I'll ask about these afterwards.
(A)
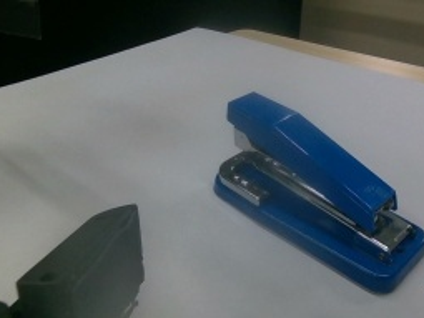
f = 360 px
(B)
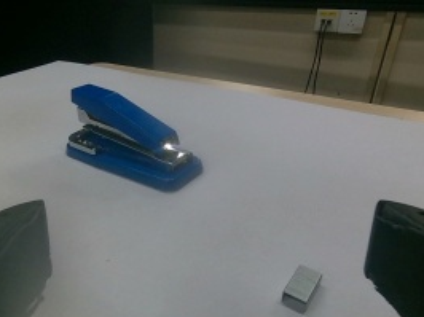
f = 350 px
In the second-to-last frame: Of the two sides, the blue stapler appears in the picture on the right.
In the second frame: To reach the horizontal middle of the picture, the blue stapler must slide right.
